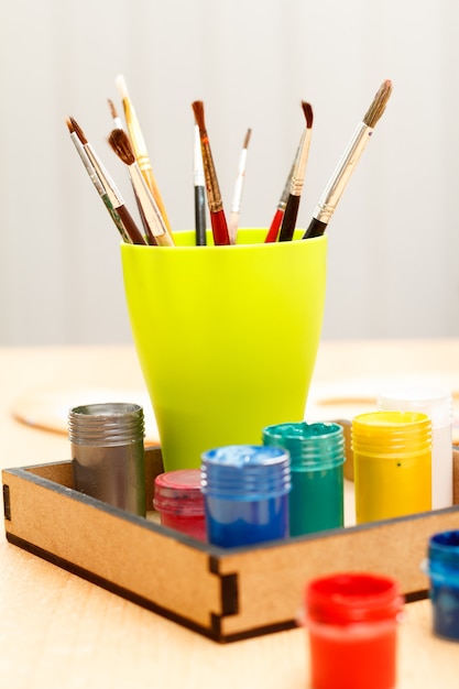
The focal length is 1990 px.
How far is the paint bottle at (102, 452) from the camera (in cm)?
92.1
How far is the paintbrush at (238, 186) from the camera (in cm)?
105.5
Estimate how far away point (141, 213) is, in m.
0.963
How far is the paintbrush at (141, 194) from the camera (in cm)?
93.7
